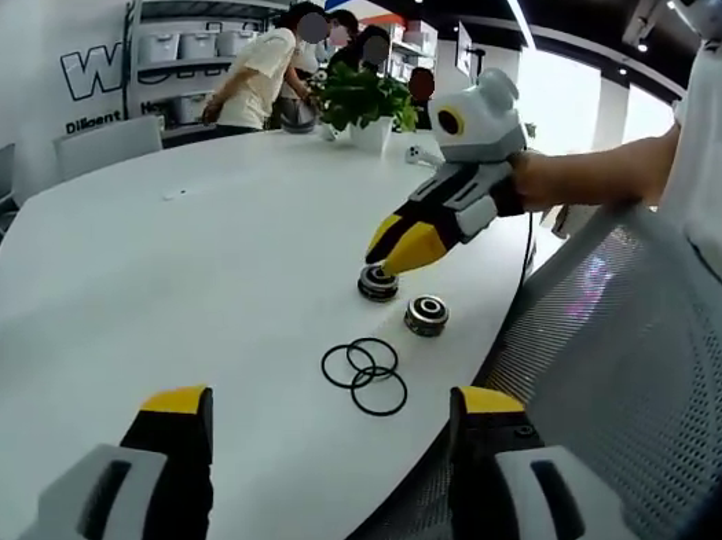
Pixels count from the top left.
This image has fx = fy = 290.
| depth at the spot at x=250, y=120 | 49.2 in |
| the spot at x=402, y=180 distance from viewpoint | 26.4 in |
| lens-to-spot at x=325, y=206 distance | 19.3 in |
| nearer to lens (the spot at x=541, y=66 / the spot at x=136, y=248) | the spot at x=136, y=248 |
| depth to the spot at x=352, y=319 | 10.8 in |
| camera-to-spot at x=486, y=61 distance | 165.8 in |
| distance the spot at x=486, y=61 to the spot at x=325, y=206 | 236.4 in |
